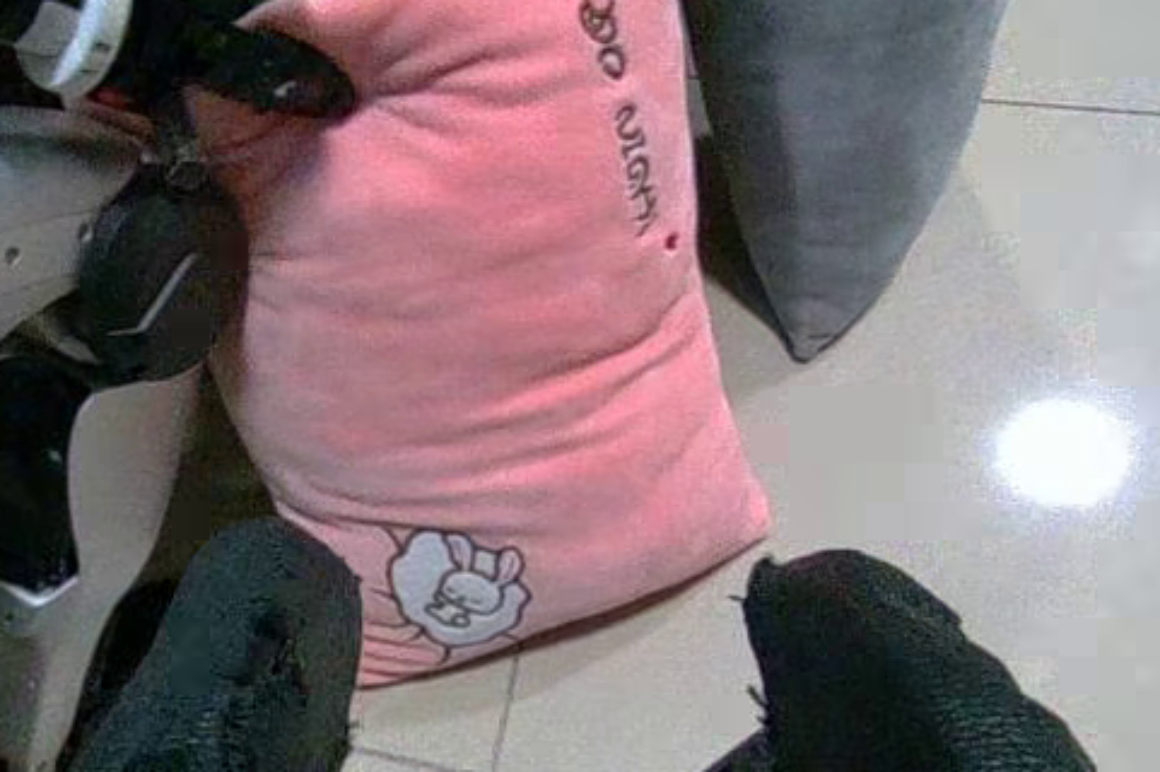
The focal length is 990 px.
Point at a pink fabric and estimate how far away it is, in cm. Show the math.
Pixel: (471, 379)
Edges: (234, 330), (696, 254)
Apparent size = sqrt((696 - 234)**2 + (330 - 254)**2) = 468 px
Actual size ~ 22.4 cm
Distance from the camera = focal length * actual size / apparent size = 990 * 22.4 / 468 = 47.4 cm
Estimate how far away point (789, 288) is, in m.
0.62
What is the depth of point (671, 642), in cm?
57.6
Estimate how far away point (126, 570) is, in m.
0.50
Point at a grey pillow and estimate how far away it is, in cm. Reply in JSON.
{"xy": [842, 37], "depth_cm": 48.3}
